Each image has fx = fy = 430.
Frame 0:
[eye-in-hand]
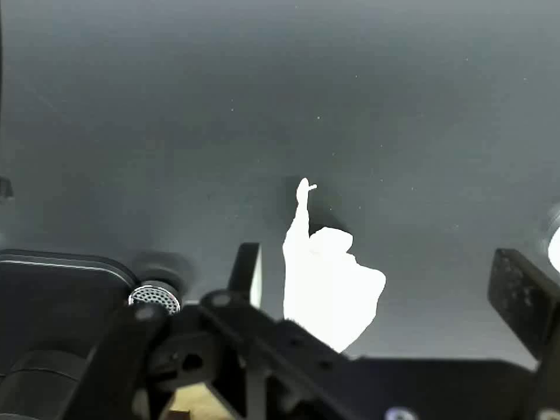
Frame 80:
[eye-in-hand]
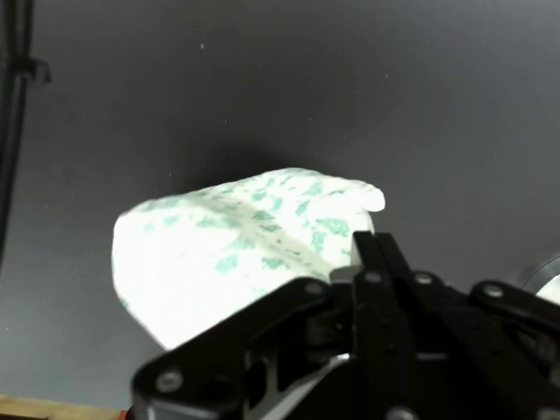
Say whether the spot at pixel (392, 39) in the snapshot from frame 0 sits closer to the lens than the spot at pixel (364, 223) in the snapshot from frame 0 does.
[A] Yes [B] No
[A]
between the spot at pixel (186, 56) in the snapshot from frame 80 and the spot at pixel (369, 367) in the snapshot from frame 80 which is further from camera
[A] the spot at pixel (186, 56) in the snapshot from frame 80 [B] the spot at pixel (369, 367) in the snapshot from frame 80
[A]
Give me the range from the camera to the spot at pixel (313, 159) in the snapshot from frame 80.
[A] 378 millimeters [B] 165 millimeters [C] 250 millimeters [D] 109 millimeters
[A]
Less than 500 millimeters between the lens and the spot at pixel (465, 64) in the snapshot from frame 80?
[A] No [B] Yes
[B]
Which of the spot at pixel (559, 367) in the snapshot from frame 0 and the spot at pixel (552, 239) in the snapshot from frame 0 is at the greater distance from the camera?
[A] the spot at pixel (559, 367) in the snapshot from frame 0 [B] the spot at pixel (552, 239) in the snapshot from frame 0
[B]
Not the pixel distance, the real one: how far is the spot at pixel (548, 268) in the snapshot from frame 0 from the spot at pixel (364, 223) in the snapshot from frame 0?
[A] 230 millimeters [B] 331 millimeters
[B]
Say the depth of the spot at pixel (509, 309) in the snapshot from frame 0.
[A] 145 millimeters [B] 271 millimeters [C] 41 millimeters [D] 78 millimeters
[A]
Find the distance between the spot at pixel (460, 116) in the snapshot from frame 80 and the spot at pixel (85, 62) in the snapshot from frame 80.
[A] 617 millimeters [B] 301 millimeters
[B]
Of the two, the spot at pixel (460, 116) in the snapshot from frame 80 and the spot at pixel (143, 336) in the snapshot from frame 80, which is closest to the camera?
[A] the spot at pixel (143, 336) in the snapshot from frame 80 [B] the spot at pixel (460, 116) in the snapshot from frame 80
[B]
